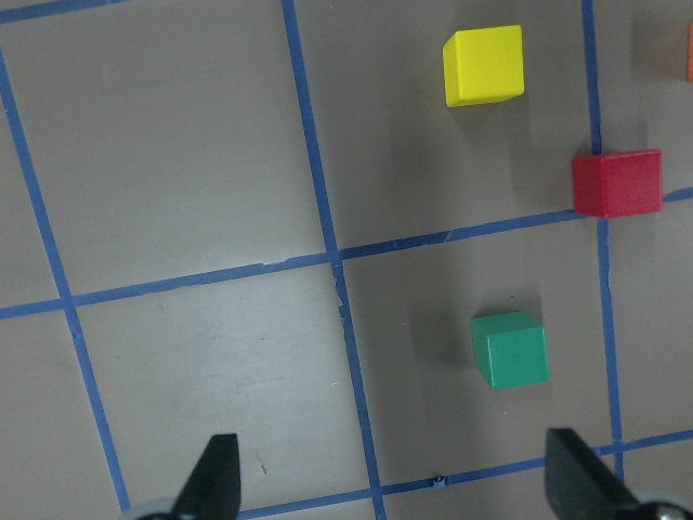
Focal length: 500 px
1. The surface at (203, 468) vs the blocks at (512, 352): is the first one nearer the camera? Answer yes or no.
Yes
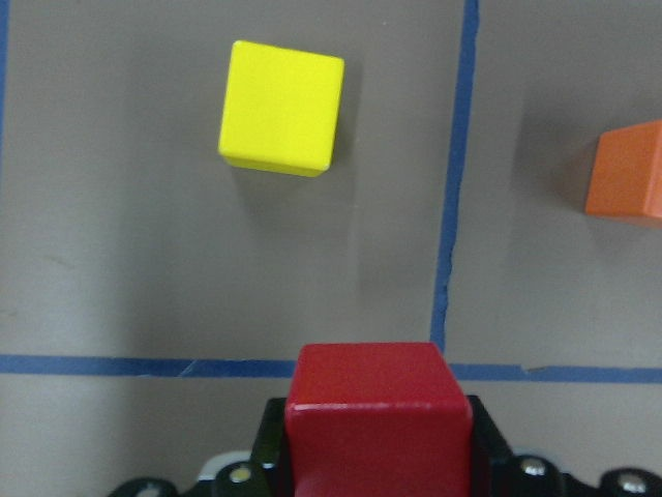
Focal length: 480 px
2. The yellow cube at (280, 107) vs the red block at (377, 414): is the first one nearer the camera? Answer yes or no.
No
